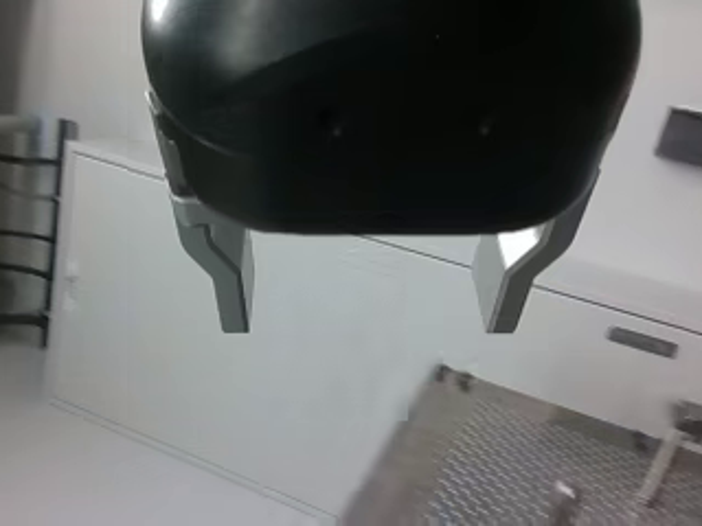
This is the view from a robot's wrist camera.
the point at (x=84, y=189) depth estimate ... 155 centimeters
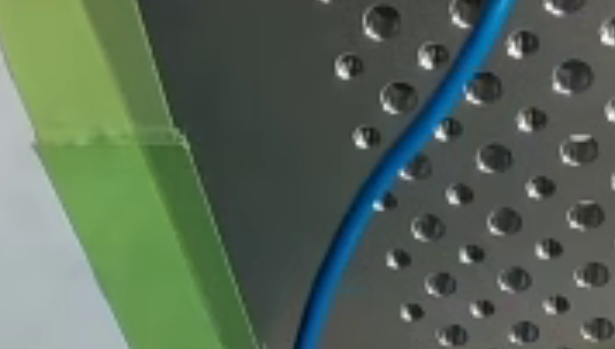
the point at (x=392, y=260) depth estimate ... 29 centimeters
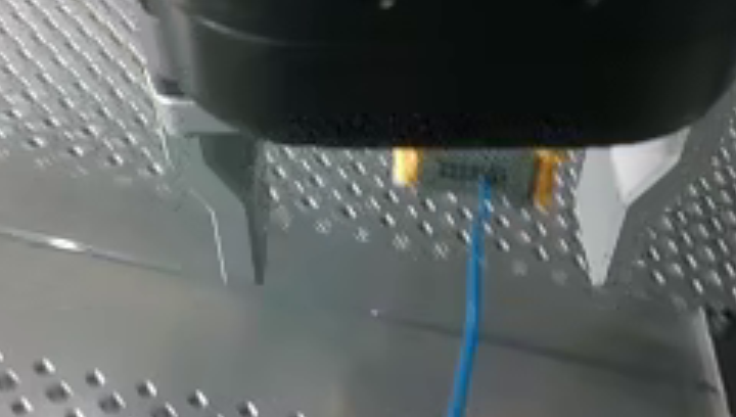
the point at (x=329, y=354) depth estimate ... 39 centimeters
